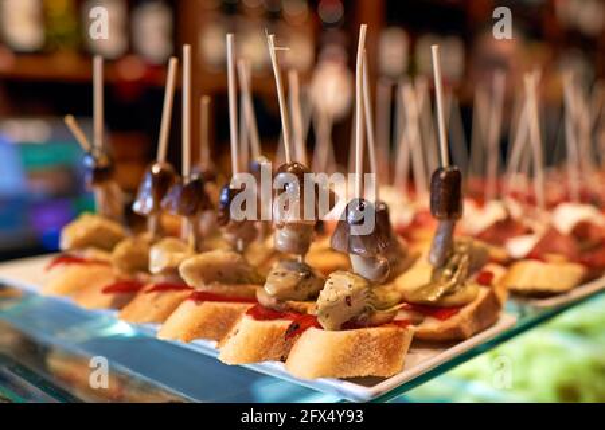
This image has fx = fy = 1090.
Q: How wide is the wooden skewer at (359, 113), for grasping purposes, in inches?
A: 0.1 in or so.
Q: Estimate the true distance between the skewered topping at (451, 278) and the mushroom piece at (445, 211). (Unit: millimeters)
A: My estimate is 30 mm.
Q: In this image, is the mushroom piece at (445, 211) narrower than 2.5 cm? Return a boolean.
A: true
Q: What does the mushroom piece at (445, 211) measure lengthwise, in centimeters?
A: Somewhere around 4.2 cm.
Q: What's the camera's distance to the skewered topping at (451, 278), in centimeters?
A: I'd say 46.3 cm.
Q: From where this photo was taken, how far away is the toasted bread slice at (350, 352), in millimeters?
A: The toasted bread slice at (350, 352) sits about 404 mm away.
